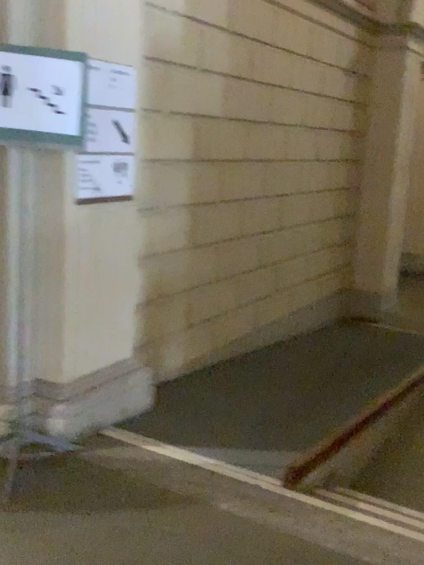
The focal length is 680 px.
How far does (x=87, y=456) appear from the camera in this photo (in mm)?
3234

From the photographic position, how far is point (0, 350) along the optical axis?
331 centimetres

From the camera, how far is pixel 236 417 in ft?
12.7

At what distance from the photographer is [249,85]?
480 cm

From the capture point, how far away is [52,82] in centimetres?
280

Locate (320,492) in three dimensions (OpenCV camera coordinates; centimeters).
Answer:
(48, 93, 307)

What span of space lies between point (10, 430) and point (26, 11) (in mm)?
1887

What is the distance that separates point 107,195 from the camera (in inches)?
136

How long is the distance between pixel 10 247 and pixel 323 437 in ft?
6.21

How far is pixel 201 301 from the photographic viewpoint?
4693mm

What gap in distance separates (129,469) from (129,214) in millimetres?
1319

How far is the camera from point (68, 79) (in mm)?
2816

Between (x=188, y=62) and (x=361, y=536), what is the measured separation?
2865 mm

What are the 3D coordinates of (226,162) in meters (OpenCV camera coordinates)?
(0.10, -0.83, 4.73)

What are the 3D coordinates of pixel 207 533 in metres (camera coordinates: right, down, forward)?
(-0.02, 0.96, 2.67)

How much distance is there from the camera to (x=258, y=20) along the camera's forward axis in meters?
4.81

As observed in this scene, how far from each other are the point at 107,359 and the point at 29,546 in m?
1.25
